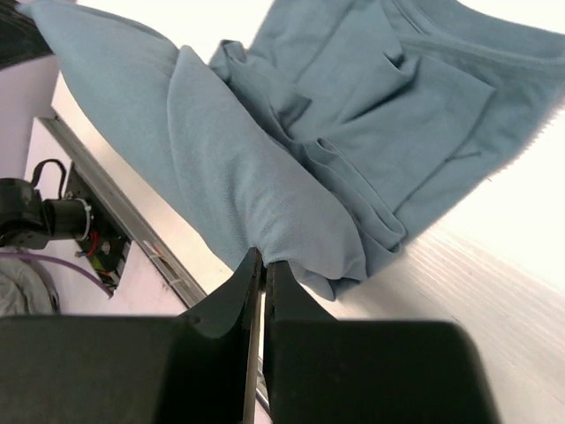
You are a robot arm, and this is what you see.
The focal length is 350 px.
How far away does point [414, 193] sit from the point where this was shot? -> 254 mm
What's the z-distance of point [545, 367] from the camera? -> 207 mm
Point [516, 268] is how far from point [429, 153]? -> 94 mm
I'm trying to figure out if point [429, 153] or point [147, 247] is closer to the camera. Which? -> Point [429, 153]
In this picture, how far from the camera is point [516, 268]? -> 216 mm
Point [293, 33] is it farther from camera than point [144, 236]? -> No
